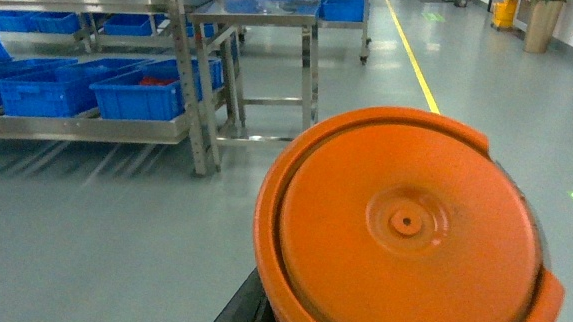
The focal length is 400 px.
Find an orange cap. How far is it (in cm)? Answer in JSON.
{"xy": [402, 248], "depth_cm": 6.5}
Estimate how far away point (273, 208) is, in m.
0.067
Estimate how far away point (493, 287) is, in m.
0.064
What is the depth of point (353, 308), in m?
0.063
